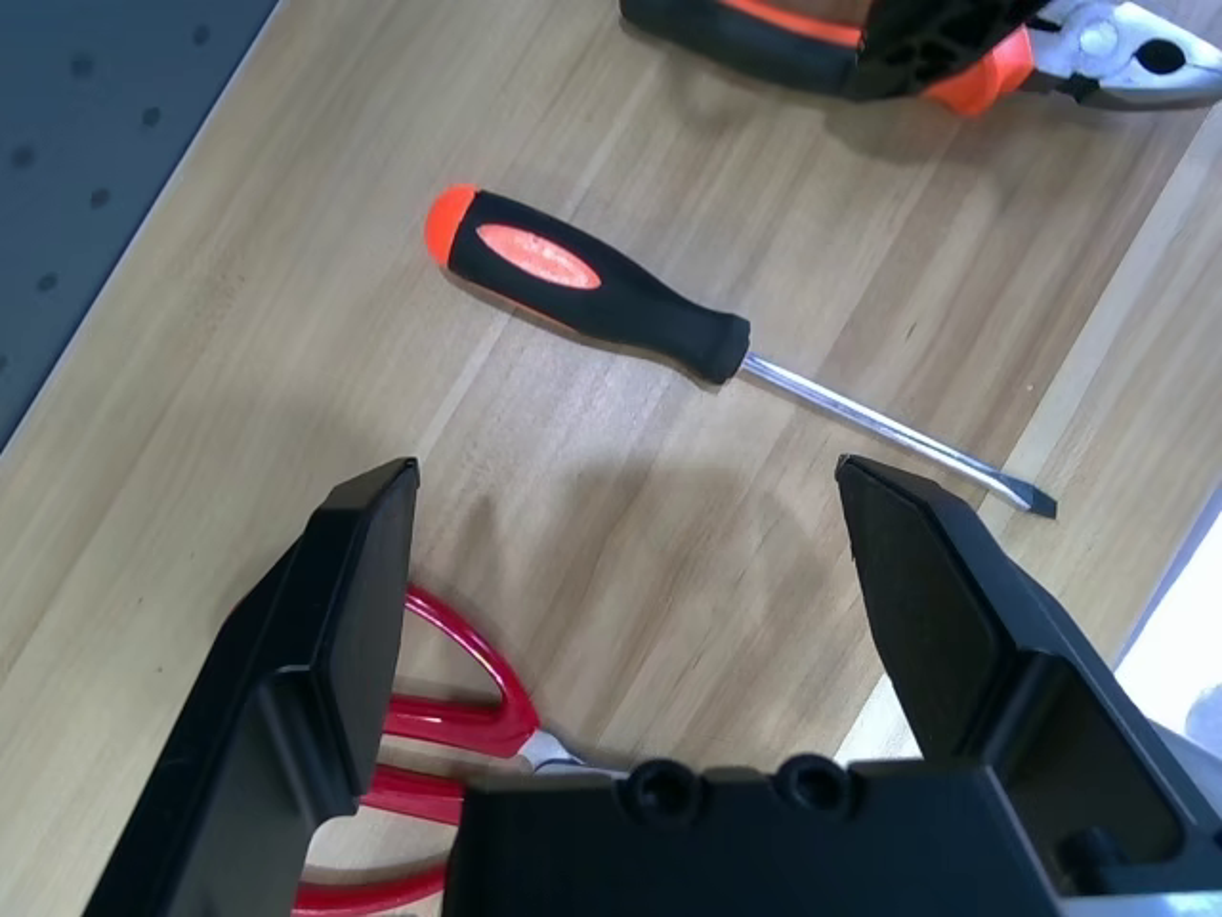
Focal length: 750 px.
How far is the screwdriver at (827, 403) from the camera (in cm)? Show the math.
Physical span ≈ 18.5 cm
Opposite edges: (430, 210), (1055, 514)
Span in pixels = √((1055 − 430)² + (514 − 210)²) = 695 px
Depth = focal length × physical span ÷ span in pixels = 750 × 18.5 ÷ 695 = 20.0 cm
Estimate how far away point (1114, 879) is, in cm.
6.3
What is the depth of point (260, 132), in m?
0.21
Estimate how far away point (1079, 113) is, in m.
0.20
